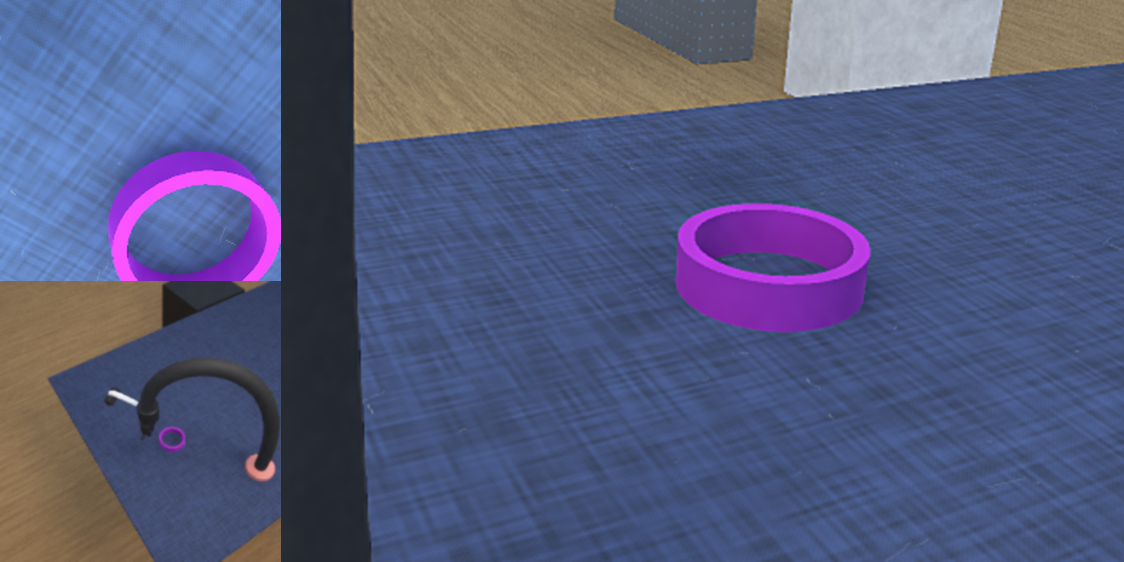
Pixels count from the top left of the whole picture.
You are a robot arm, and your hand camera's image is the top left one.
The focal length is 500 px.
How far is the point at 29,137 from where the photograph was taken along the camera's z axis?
10.20 inches

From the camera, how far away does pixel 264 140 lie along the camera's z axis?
0.283 m

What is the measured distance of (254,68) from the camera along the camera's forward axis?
0.266m

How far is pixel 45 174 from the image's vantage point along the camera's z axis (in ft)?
0.882

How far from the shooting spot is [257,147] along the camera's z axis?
0.931ft

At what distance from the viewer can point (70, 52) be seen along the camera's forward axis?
24.6 centimetres

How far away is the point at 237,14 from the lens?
0.253 metres
